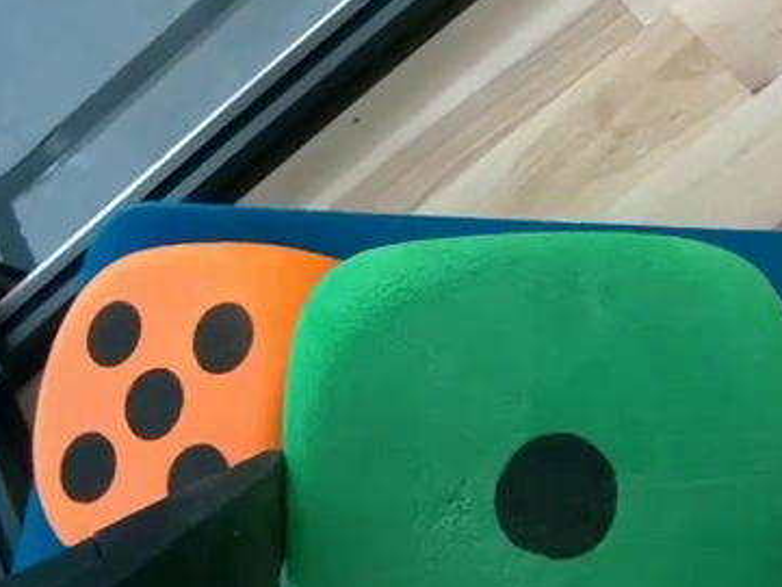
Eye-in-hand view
[request] For an observer opposite the camera and looking at it, does the green die @ x=542, y=523 appear to the right of the orange die @ x=163, y=390?
[reply] No
[request] If the orange die @ x=163, y=390 slid a bit rightward in the camera's view, would the room between it and the gripper become smaller or larger?
[reply] Smaller
[request] Which side border of the image, right or left, has more space between it and the green die @ x=542, y=523?
[reply] Left
[request] To get the green die @ x=542, y=523 sharp after focusing on the orange die @ x=163, y=390, would the focus have to move farther out?
[reply] No
